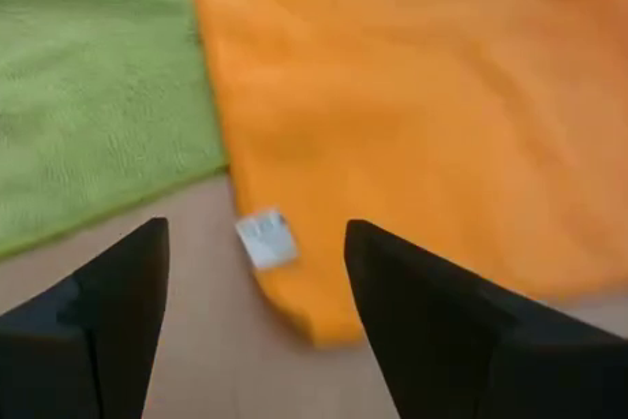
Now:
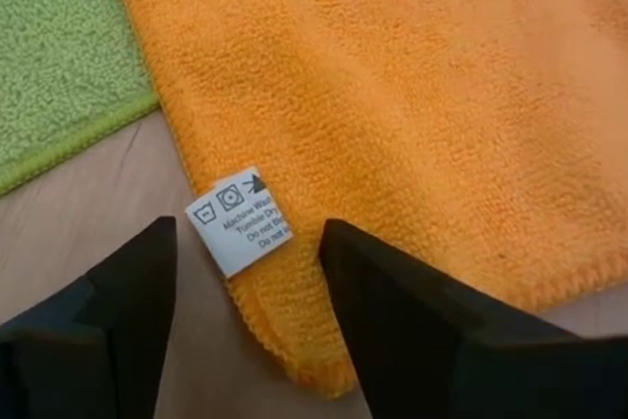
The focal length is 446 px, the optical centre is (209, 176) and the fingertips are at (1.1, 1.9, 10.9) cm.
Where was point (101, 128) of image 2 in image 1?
[194, 177]
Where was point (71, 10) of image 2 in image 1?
[180, 97]
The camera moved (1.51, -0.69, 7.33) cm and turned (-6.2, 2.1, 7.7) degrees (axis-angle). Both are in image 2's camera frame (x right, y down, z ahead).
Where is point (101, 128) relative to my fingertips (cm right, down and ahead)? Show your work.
Same point in image 1: (194, 177)
Lens distortion: small
With the camera's turn undone = (194, 177) rotated by (6.2, -2.1, -7.7) degrees = (175, 132)
Parallax in x = 175 − 101 = 74 px
Pixels from centre = 175 − 209 = -34 px
Depth = (focal length × move right − pixels from centre × move ahead) ÷ parallax = (446 × 1.51 − (-34) × 7.33) ÷ 74 = (673.46 − (-249.22)) ÷ 74 = 922.68 ÷ 74 = 12.5 cm
Right of the camera = (x − centre x) × depth ÷ focal length = (101 − 209) × 12.5 ÷ 446 = -3.0 cm
Down from the camera = (y − centre y) × depth ÷ focal length = (128 − 176) × 12.5 ÷ 446 = -1.3 cm
Offset = (right, down, depth) − fingertips = (-3.0, -1.3, 12.5) − (1.1, 1.9, 10.9) = (-4.1, -3.2, 1.6) cm
Is that point where the fingertips would close? no
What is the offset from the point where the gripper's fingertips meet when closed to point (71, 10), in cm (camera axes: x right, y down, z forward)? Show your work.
Same point in image 1: (180, 97)
Lens distortion: small
With the camera's turn undone = (180, 97) rotated by (6.2, -2.1, -7.7) degrees = (149, 52)
Parallax in x = 149 − 71 = 78 px
Pixels from centre = 149 − 209 = -60 px
Depth = (focal length × move right − pixels from centre × move ahead) ÷ parallax = (446 × 1.51 − (-60) × 7.33) ÷ 78 = (673.46 − (-439.8)) ÷ 78 = 1113.26 ÷ 78 = 14.3 cm
Right of the camera = (x − centre x) × depth ÷ focal length = (71 − 209) × 14.3 ÷ 446 = -4.4 cm
Down from the camera = (y − centre y) × depth ÷ focal length = (10 − 176) × 14.3 ÷ 446 = -5.3 cm
Offset = (right, down, depth) − fingertips = (-4.4, -5.3, 14.3) − (1.1, 1.9, 10.9) = (-5.5, -7.2, 3.4) cm
Is that point where the fingertips would close? no
